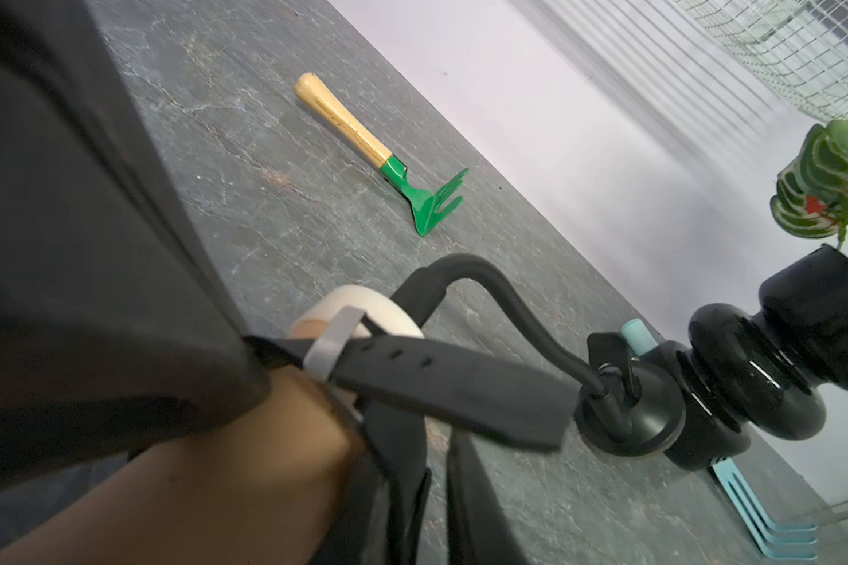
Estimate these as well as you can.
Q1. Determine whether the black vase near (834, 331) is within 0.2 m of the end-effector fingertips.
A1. No

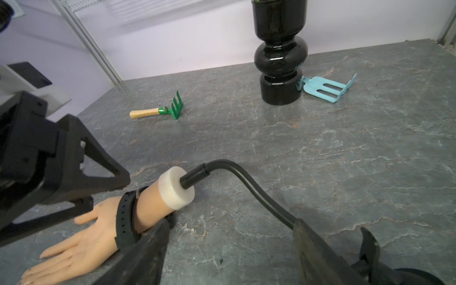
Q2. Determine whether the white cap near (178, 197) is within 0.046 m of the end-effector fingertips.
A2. No

